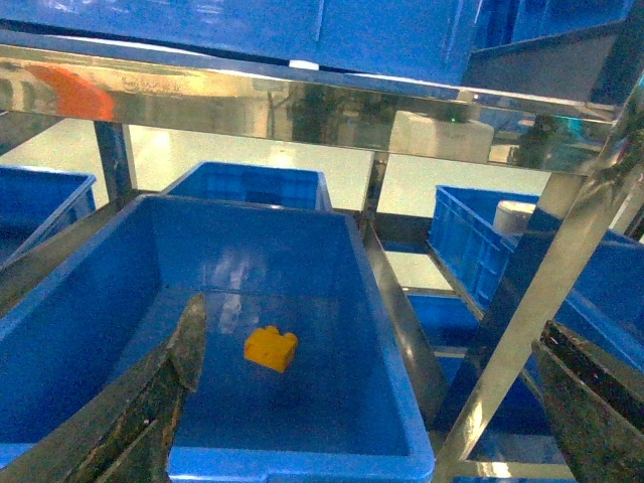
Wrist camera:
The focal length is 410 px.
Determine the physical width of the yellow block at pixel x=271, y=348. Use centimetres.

7.0 cm

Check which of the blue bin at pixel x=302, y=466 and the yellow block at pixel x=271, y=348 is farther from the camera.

the yellow block

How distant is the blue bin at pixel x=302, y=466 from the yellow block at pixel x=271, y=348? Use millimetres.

311 mm

